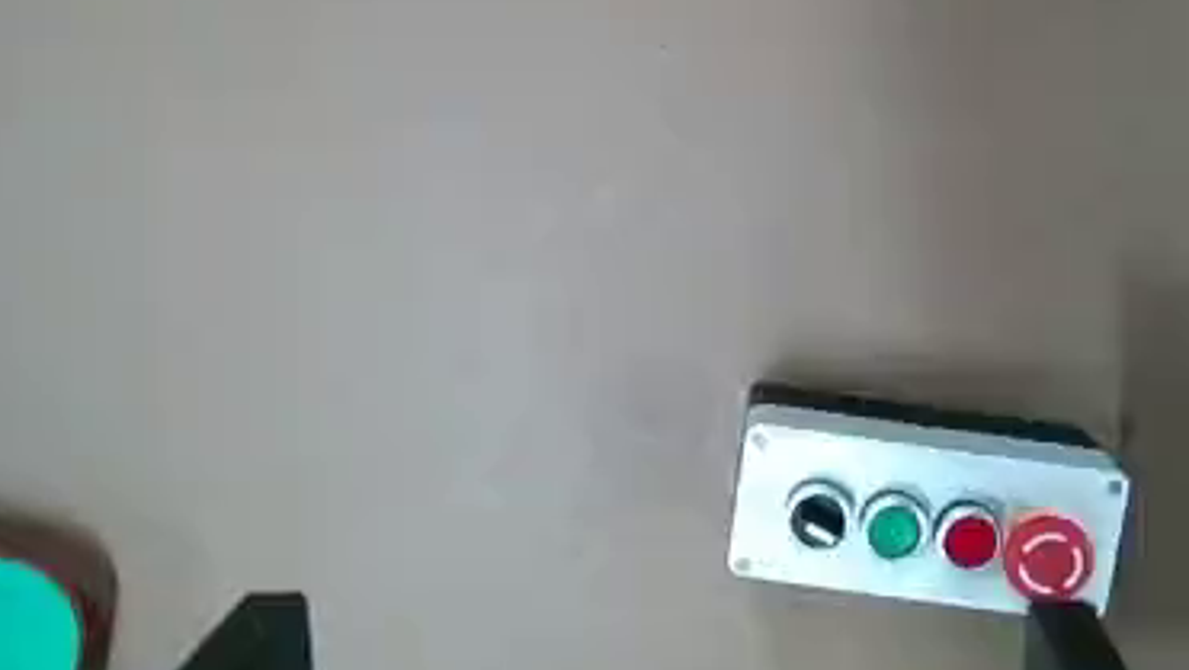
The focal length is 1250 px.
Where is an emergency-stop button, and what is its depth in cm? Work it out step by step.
Position in the image: (1046, 552)
Endpoints: (1004, 556), (1091, 556)
Span in pixels = 1091 - 1004 = 87 px
Actual span ≈ 3.7 cm
Depth = focal length * actual span / span in pixels = 1250 * 3.7 / 87 = 53.2 cm
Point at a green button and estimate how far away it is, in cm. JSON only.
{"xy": [889, 533], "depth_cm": 53.9}
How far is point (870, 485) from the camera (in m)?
0.546
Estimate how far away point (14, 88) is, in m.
0.592
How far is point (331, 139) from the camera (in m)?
0.594
